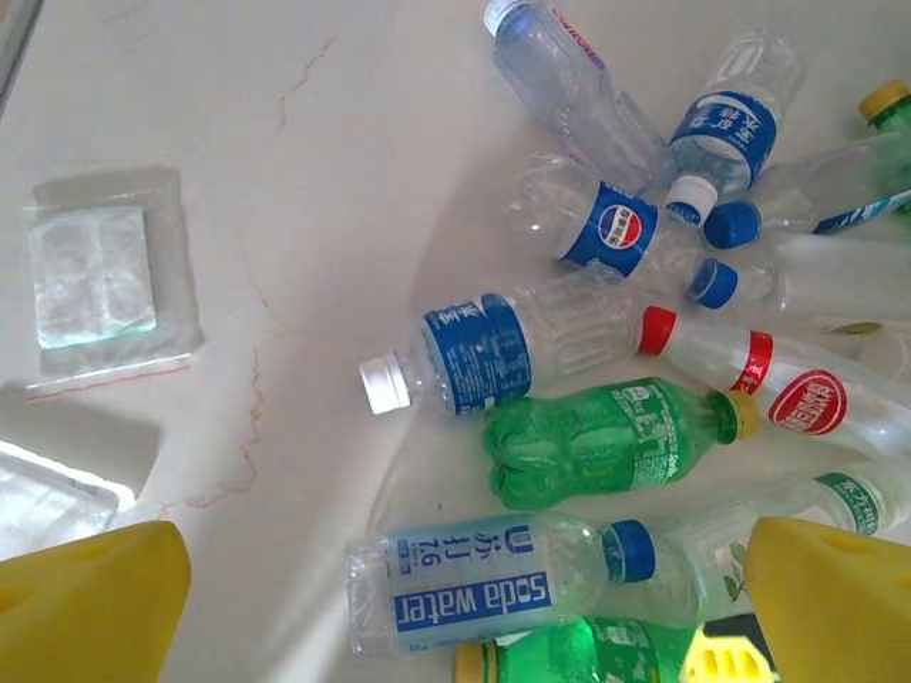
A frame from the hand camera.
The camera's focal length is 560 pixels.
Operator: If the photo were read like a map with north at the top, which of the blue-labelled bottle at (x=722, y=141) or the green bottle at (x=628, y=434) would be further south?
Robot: The green bottle
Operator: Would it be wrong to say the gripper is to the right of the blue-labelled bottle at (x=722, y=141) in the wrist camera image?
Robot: Yes
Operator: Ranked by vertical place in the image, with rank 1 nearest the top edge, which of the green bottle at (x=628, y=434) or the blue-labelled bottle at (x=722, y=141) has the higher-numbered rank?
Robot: The green bottle
